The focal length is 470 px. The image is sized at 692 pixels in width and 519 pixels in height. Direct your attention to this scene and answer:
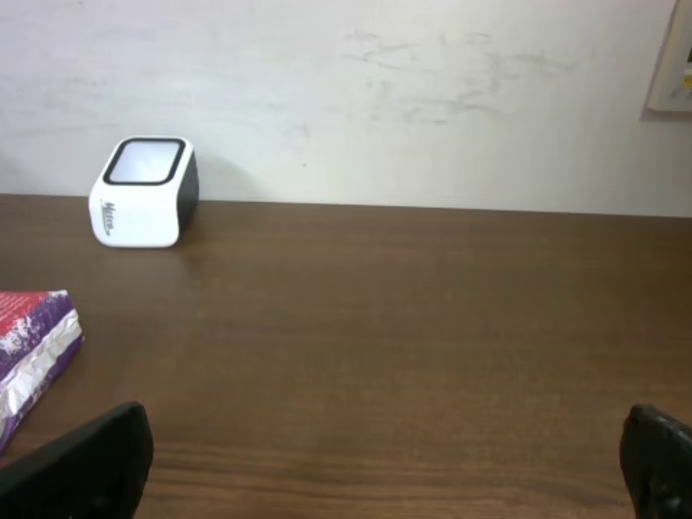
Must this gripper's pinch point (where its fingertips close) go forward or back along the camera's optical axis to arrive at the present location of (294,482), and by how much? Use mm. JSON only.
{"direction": "forward", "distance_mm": 180}

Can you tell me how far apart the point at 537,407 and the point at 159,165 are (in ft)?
1.482

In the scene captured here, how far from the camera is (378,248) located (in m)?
0.527

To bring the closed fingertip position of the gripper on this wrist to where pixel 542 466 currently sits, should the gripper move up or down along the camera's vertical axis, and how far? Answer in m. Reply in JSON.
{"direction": "down", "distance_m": 0.093}

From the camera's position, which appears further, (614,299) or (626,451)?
(614,299)

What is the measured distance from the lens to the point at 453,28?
51.7 centimetres

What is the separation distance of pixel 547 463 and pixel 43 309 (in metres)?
0.351

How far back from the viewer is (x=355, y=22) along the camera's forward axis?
52.3 cm

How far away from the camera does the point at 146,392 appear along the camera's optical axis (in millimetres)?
338

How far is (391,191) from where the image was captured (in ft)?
2.043

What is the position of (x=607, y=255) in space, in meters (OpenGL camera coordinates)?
(0.302, 0.004, -0.516)

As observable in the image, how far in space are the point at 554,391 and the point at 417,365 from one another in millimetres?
103

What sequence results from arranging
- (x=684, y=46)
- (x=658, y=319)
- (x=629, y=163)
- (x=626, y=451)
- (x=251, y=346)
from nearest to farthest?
(x=626, y=451) < (x=251, y=346) < (x=658, y=319) < (x=684, y=46) < (x=629, y=163)

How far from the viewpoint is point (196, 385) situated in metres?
0.344

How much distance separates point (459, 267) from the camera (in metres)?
0.491

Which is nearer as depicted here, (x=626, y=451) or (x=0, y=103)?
(x=626, y=451)

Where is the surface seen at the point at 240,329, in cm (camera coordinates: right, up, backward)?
(-8.8, -5.9, -40.1)

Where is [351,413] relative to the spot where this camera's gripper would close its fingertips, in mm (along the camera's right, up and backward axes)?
(-3, -70, -225)

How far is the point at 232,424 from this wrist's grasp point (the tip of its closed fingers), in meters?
0.244

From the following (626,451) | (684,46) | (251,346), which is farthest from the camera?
(684,46)

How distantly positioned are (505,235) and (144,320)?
40.2 centimetres

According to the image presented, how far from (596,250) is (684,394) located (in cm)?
23.0

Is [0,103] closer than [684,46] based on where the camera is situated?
No

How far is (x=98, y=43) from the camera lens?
0.556 m

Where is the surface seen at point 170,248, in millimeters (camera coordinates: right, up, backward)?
(-190, 12, -525)

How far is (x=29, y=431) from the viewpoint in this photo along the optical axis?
1.020 feet

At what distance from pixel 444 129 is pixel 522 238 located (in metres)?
0.166
